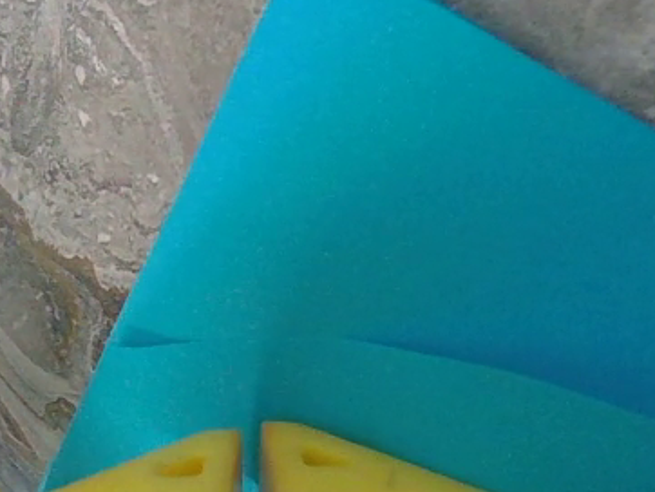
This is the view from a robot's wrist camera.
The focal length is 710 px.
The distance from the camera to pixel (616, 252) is 67 mm.
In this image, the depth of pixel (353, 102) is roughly 77 mm.
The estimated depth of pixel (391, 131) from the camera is 76 mm.
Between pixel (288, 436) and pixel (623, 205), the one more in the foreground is pixel (623, 205).
